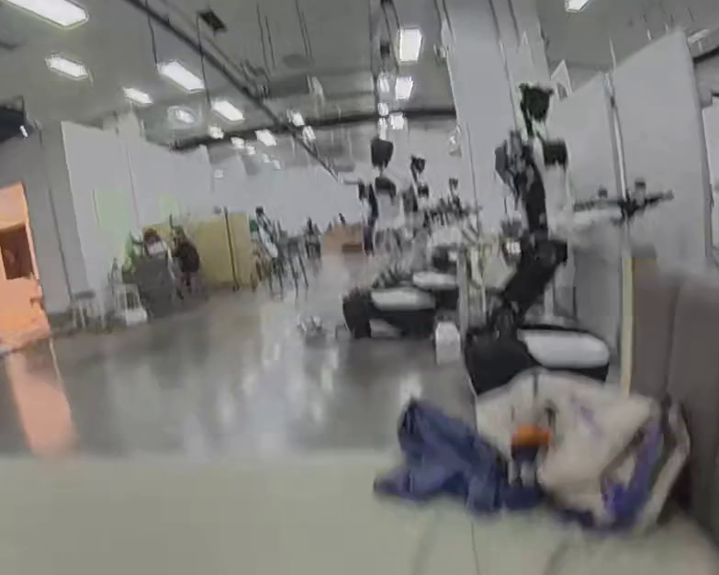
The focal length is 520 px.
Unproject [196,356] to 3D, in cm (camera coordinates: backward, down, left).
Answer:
(-401.3, 53.7, 129.7)

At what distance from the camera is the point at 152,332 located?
530.6 centimetres

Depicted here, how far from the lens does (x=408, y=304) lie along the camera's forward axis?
403.5 cm

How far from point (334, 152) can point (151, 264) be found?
324.2 cm

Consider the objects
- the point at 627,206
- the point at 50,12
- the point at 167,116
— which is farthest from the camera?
the point at 167,116

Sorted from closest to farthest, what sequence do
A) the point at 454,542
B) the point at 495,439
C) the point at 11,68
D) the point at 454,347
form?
1. the point at 454,542
2. the point at 495,439
3. the point at 454,347
4. the point at 11,68

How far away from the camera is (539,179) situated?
7.591 feet

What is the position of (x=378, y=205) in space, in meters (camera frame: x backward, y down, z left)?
(-4.014, -0.619, -0.160)

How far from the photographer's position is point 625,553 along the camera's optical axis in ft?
1.941

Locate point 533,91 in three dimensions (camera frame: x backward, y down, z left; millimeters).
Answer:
(-2417, -955, -866)

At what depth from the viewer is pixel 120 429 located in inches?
96.43

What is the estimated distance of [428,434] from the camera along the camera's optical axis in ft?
2.925

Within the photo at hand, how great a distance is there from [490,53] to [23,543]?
632.9 centimetres

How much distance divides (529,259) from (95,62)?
7096 mm

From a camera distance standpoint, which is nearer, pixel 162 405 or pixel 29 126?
pixel 162 405

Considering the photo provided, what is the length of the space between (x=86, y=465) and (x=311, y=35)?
8087mm

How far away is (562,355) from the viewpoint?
2.335m

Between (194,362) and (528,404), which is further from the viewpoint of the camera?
(194,362)

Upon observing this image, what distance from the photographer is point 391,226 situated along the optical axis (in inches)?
158.40

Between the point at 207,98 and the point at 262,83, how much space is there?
95.8 centimetres

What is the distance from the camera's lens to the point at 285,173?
7.598 meters

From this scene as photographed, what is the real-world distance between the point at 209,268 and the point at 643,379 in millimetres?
6918

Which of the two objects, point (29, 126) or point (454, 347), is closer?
point (454, 347)
